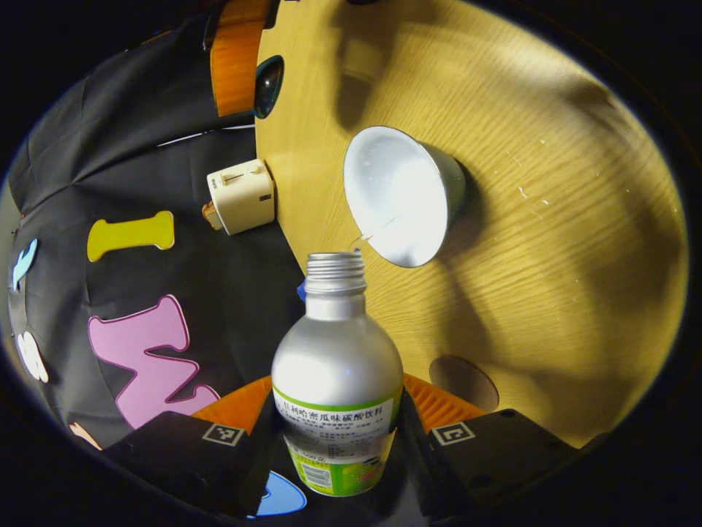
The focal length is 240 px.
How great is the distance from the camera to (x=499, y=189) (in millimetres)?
108

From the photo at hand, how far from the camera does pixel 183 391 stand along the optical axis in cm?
30.6

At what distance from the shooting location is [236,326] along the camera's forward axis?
439 millimetres

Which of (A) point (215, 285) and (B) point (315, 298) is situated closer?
(B) point (315, 298)

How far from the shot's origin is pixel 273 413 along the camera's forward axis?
0.285 feet

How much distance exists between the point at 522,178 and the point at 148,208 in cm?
75.9

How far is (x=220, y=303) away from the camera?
1.489ft

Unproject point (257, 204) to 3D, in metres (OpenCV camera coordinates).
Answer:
(-0.235, -0.170, 0.539)

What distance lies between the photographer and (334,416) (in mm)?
75

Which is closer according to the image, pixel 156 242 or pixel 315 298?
pixel 315 298

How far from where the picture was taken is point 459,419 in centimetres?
7.3

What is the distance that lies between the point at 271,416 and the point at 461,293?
159 mm

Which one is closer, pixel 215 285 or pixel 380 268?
pixel 380 268

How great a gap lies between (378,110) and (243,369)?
1.677 feet

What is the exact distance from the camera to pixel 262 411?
0.083 metres

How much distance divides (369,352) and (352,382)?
16 millimetres

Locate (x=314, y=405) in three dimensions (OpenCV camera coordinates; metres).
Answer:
(-0.013, 0.063, 0.076)

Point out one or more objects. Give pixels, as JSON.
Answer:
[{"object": "silver water bottle", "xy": [337, 366]}, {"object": "round brown coaster", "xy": [463, 382]}, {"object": "white teacup", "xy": [398, 194]}]
